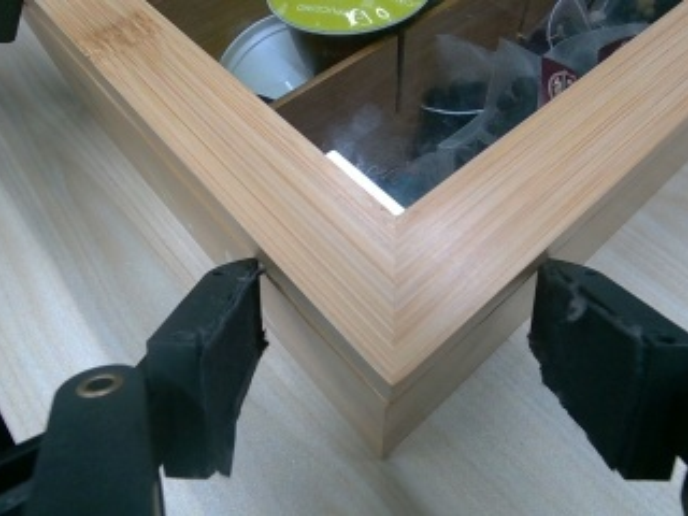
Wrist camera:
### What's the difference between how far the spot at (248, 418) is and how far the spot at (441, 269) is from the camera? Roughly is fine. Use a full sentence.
The spot at (248, 418) sits deeper in the scene than the spot at (441, 269), by 0.07 meters.

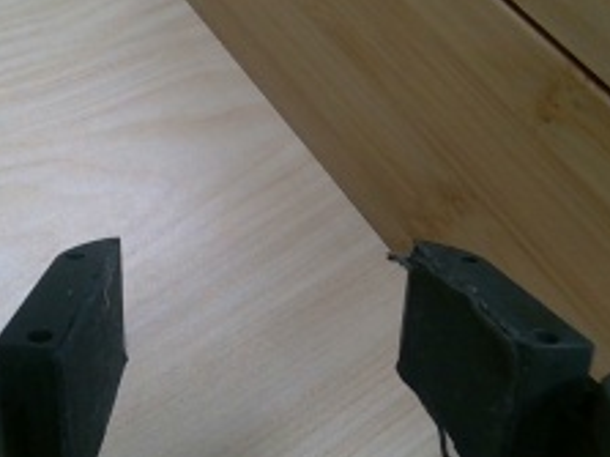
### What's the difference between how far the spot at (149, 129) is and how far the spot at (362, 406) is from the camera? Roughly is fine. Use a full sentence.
The spot at (149, 129) sits deeper in the scene than the spot at (362, 406), by 0.03 meters.

